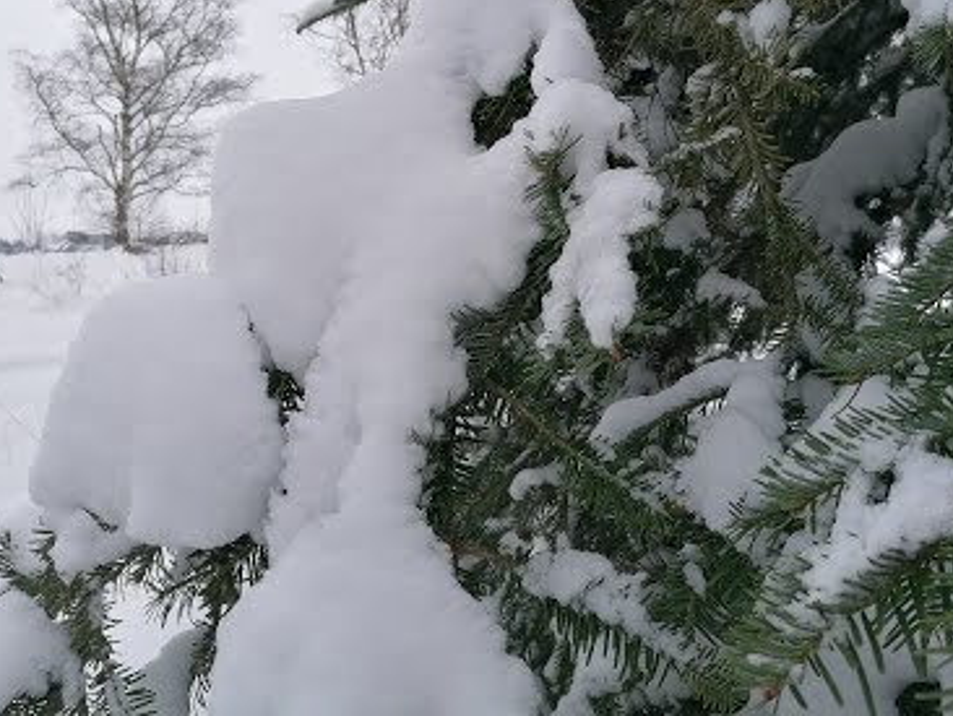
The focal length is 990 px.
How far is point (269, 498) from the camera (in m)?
0.739
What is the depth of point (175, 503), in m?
0.714
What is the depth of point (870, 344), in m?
0.603
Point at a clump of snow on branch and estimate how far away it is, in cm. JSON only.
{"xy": [160, 423], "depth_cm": 75.2}
